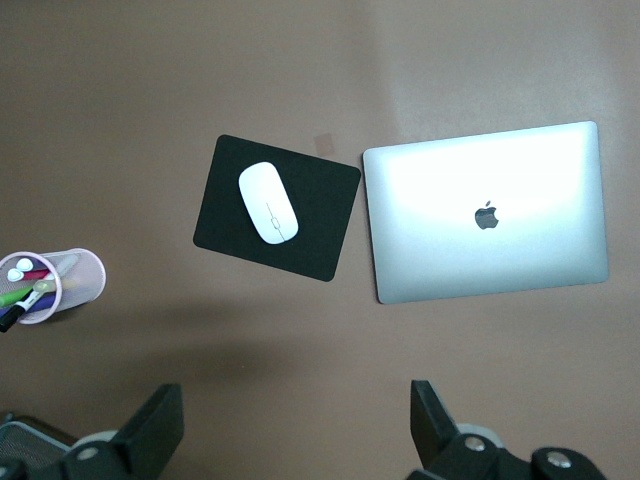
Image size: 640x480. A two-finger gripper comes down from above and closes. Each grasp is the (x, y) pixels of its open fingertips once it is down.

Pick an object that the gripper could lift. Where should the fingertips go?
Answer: [[244, 213], [295, 192]]

